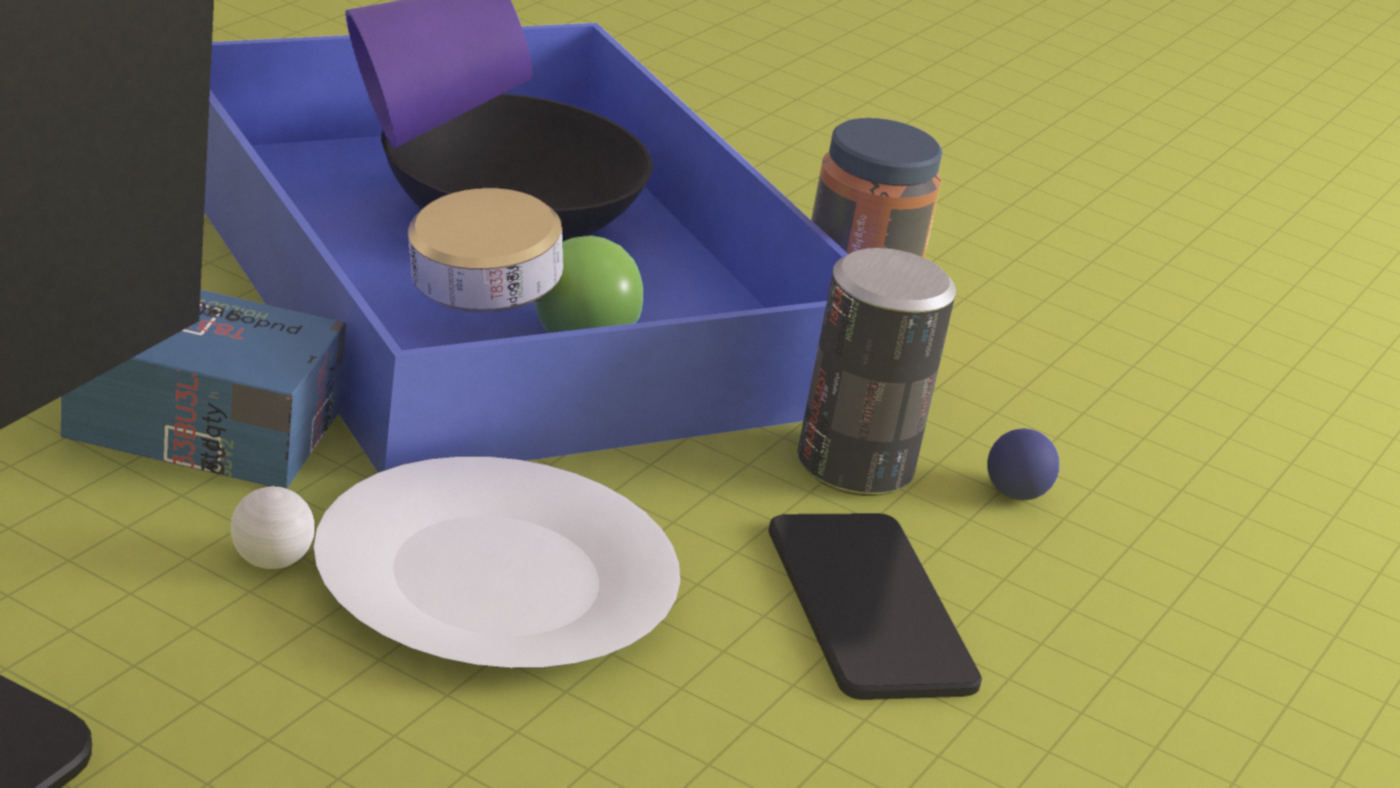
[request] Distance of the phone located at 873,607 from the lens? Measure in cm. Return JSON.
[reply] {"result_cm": 118}
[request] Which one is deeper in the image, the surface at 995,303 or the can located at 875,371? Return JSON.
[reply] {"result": "surface at 995,303"}
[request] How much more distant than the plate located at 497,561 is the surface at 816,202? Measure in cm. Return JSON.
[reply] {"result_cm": 23}
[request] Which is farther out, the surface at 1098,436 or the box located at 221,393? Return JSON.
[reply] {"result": "surface at 1098,436"}
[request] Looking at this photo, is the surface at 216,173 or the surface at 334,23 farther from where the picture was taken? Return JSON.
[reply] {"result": "surface at 334,23"}
